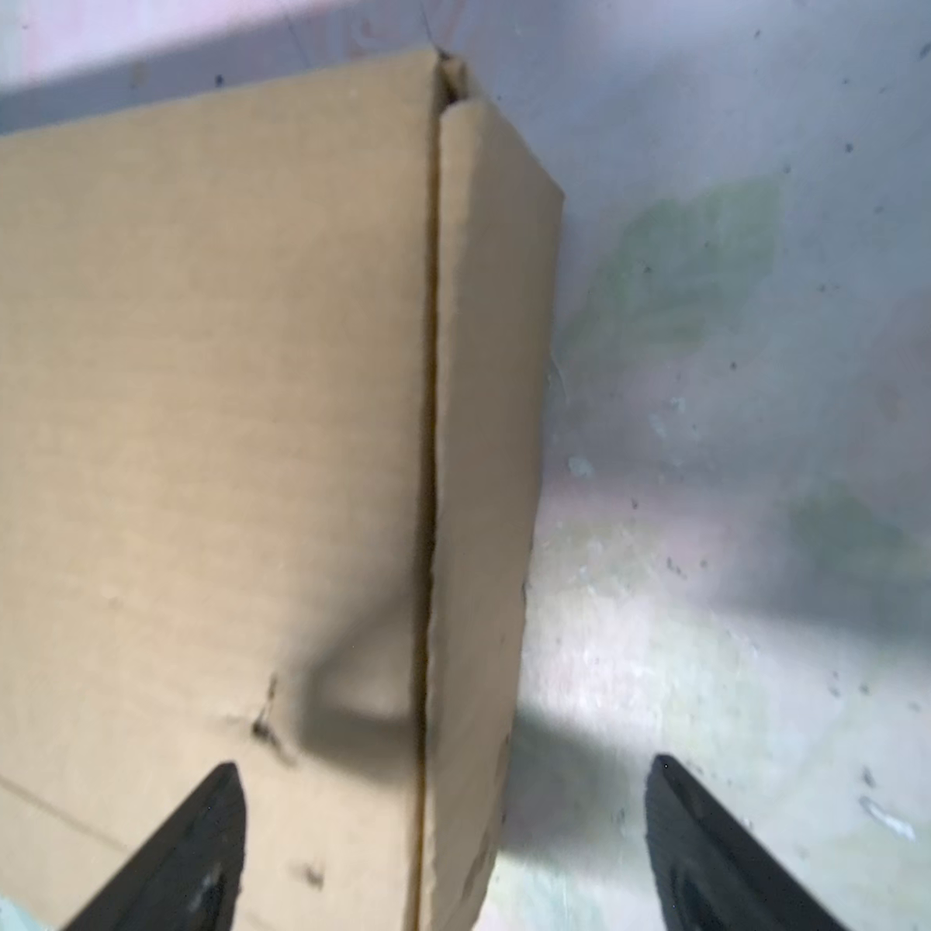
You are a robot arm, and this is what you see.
Measured against the claw, the cardboard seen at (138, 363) lies left.
In the wrist camera image, pointing straight at the cardboard requires the gripper to move up.
The forward distance from the fingertips along the gripper's pointing direction to the cardboard is 4 cm.
